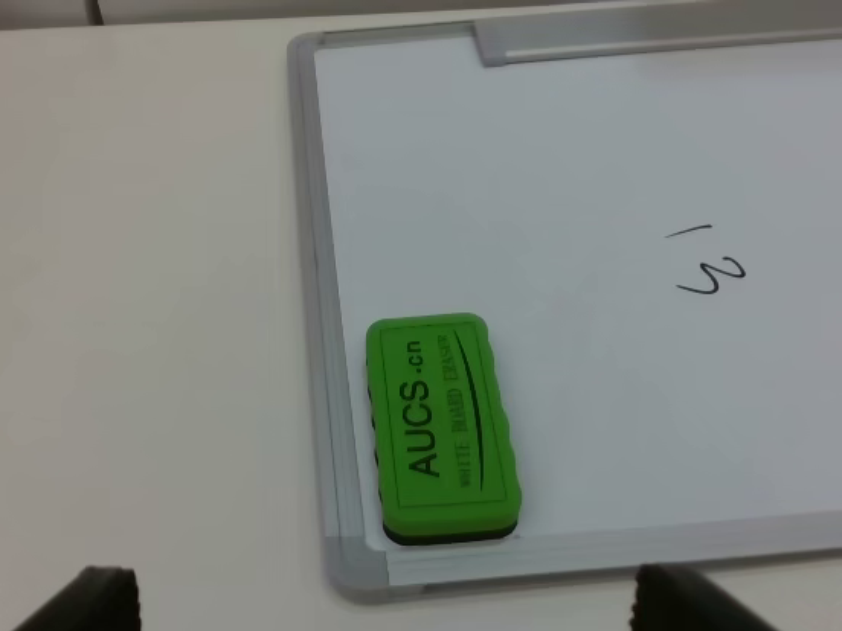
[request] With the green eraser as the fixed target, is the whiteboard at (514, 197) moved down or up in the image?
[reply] down
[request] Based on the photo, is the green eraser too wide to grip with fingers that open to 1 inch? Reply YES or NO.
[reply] YES
